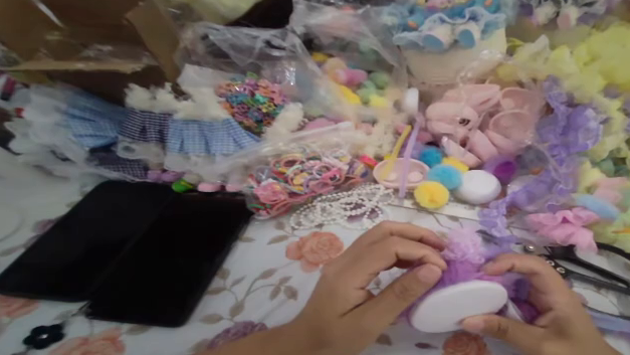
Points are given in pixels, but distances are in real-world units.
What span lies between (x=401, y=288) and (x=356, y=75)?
0.356 meters

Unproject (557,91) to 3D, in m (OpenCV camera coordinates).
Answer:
(0.231, -0.118, 0.282)

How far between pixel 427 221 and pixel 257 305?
0.180 m

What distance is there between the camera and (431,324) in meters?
0.173

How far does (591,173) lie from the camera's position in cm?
25.7

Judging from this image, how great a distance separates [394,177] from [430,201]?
6.3 cm

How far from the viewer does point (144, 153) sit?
390 mm

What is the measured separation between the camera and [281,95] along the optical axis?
39.1 cm

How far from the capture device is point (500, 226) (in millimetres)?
251

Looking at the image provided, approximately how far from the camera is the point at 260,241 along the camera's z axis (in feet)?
1.054

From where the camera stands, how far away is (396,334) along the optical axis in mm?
220

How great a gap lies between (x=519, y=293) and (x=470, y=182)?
17.5 cm

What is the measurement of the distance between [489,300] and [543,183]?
7.54 inches

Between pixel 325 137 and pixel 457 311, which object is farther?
pixel 325 137

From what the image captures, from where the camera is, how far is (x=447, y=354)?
0.198 meters

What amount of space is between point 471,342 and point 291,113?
323 mm

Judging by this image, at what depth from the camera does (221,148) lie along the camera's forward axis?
34.0 centimetres

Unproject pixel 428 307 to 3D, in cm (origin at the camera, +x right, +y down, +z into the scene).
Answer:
(6.3, 10.1, 16.6)

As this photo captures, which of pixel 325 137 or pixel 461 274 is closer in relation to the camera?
pixel 461 274

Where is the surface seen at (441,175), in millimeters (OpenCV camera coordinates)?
(126, -6, 313)
